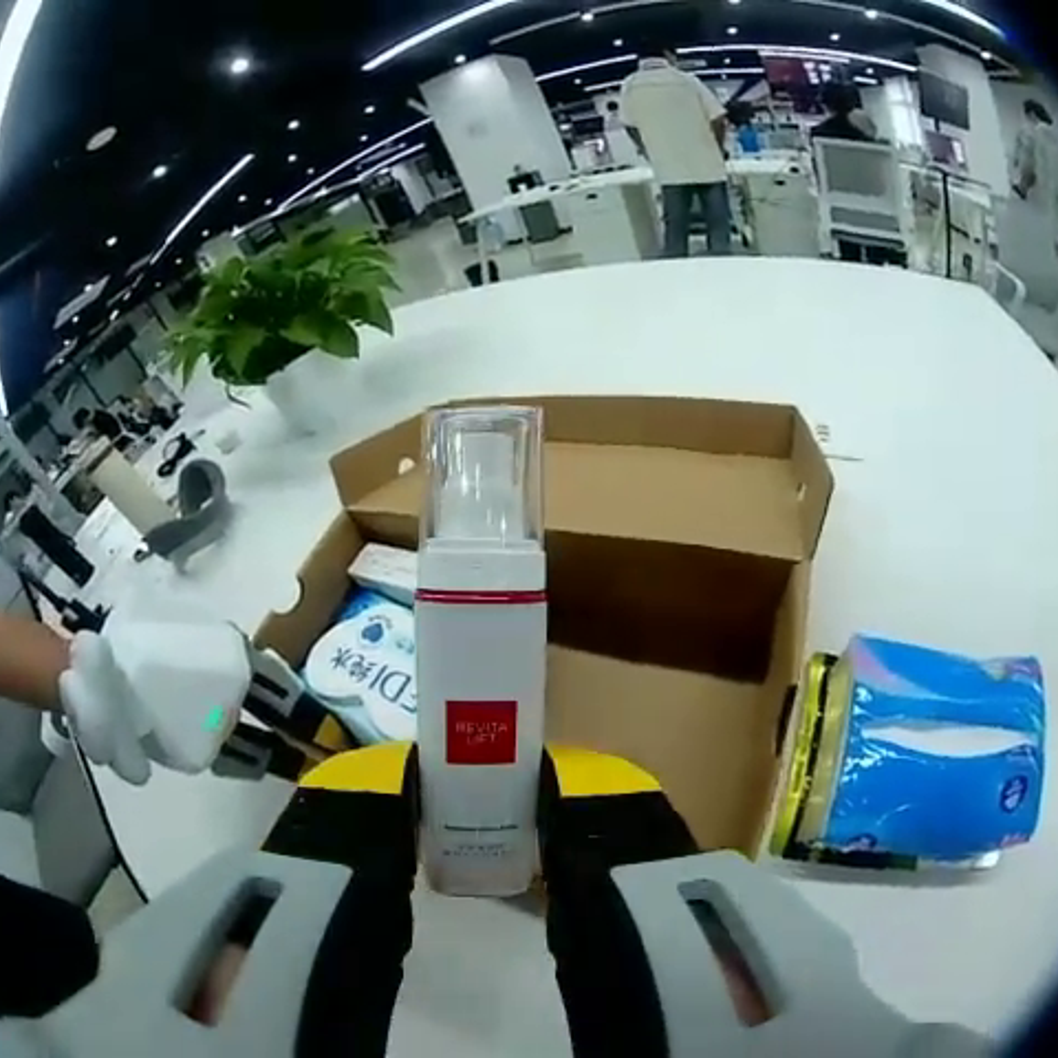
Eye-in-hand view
If x-coordinates increased from the right edge toward the left edge, would the potted plant have a lower x-coordinate than the upright white pump bottle at pixel (479,640)?
A: no
B: yes
A: no
A tool is carried from the upright white pump bottle at pixel (479,640) straight over to the potted plant. Does it head right or left in the picture?
A: left
B: right
A: left
If the rule is 'grab the wipes unless it is farther from the camera than the upright white pump bottle at pixel (479,640)', should the wipes be grabbed?
A: yes
B: no
B: no
Which is safer from a crop that removes the bottom part of the photo, the wipes or the potted plant?
A: the wipes
B: the potted plant
B: the potted plant
